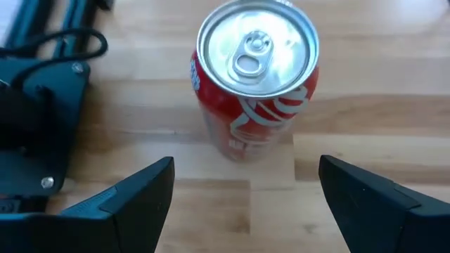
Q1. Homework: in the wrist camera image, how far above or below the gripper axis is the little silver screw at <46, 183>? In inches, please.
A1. Down 1.9 inches.

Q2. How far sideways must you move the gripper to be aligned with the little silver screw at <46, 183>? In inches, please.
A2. Left 6.1 inches.

